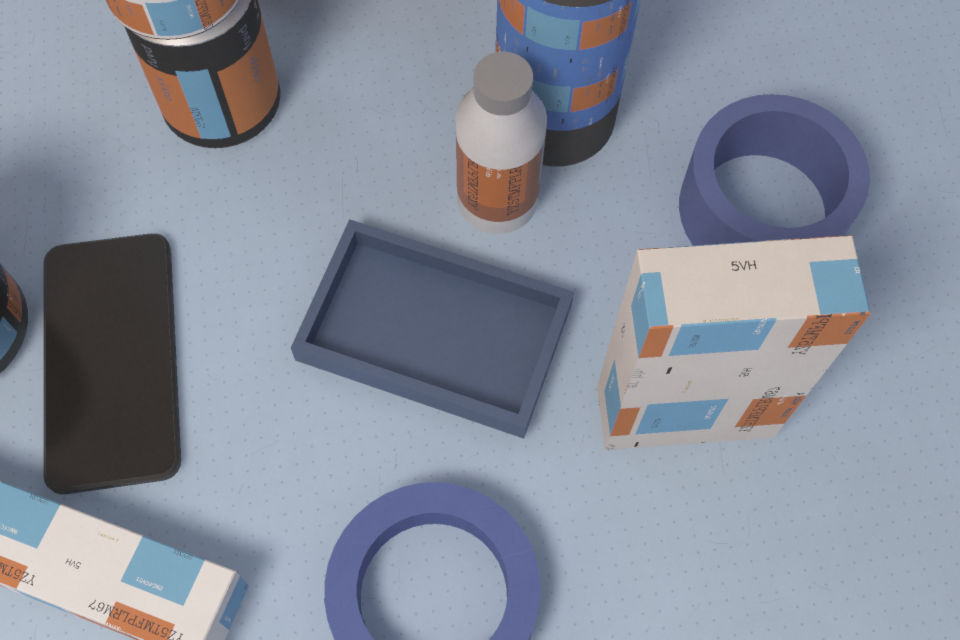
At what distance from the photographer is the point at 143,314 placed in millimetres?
656

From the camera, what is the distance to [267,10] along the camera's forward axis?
0.751 meters

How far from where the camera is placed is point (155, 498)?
62.2cm

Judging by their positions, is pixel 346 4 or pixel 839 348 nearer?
pixel 839 348

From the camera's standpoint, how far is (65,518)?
0.578m

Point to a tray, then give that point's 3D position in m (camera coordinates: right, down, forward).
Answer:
[434,327], at (-0.026, 0.004, 0.660)

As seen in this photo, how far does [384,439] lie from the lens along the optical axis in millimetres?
636

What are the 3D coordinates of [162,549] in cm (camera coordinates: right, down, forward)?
(-15.7, 11.3, 57.2)

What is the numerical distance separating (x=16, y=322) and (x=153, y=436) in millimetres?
101

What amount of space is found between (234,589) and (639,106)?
37.8 cm

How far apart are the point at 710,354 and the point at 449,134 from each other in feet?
0.883

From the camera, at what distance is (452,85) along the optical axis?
729 millimetres

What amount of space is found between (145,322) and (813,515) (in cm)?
38.3

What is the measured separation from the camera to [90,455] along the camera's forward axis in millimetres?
622

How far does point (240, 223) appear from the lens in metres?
0.689

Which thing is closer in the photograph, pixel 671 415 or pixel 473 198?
pixel 671 415

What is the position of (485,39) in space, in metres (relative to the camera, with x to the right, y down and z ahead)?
(0.004, -0.180, 0.744)

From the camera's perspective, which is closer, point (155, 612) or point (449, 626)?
point (155, 612)
